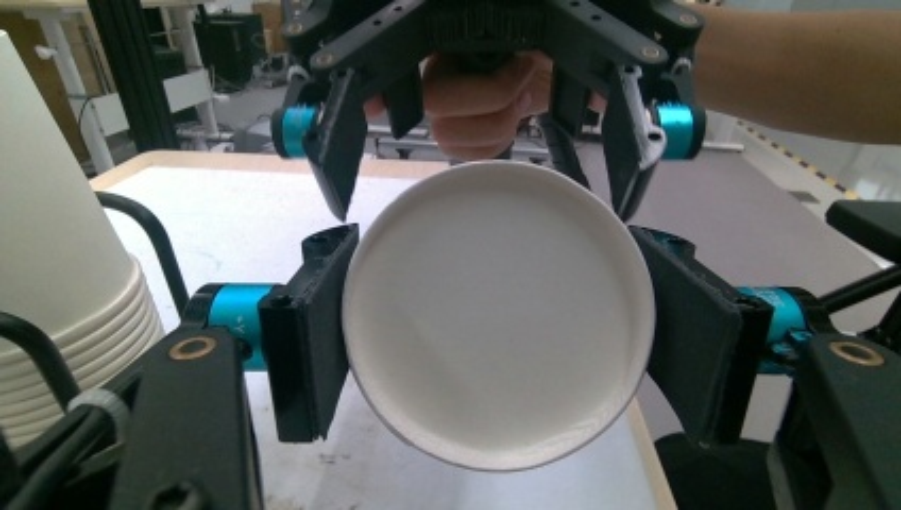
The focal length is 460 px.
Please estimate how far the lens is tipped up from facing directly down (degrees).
60 degrees

